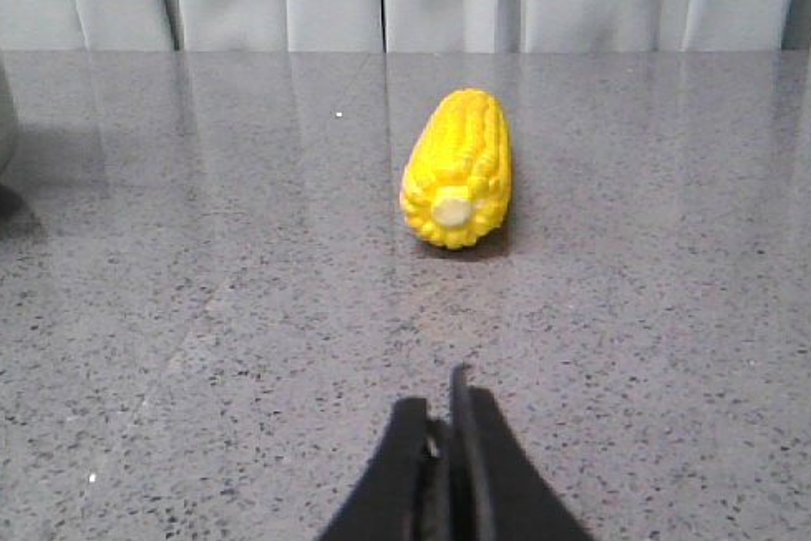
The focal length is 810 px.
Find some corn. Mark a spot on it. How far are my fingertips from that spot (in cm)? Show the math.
Where the fingertips would meet: at (451, 457), depth ≈ 11.7 cm
Corn: at (456, 176), depth ≈ 35.4 cm
Ahead = object depth - fingertip depth = 35.4 - 11.7 = 23.7 cm
Right of the fingertips ≈ 0.8 cm
Down from the fingertips ≈ -5.6 cm
Straight-line distance = √(ahead² + right² + down²) = √(23.7² + 0.8² + (-5.6)²) = 24.4 cm
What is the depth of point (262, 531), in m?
0.223
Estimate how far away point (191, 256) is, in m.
0.377
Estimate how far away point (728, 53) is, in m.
0.724
